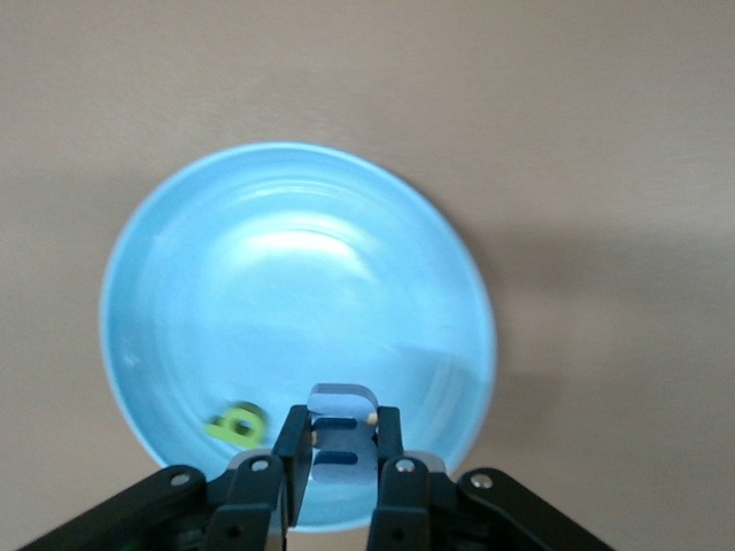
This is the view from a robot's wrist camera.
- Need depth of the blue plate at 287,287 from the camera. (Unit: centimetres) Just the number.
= 23.5
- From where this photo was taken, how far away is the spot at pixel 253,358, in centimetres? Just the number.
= 24.4
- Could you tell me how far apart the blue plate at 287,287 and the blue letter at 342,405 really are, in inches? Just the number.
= 4.0
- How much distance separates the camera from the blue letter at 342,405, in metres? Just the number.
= 0.148
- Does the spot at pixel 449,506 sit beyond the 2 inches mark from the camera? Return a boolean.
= True
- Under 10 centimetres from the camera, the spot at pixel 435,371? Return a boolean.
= False
